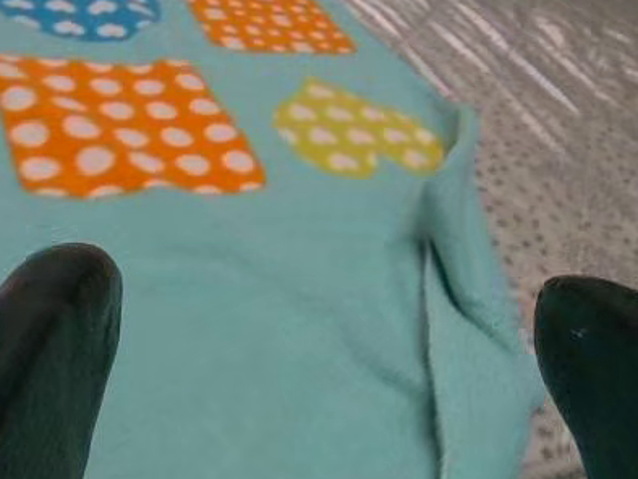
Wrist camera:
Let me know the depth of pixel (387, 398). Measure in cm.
28.2 centimeters
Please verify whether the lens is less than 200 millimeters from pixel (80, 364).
yep
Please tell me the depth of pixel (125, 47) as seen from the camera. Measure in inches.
17.7 inches
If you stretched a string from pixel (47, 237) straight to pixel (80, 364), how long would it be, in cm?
23.1 centimeters
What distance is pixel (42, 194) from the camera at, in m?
0.314 meters
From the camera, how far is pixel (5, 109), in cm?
35.4 centimeters
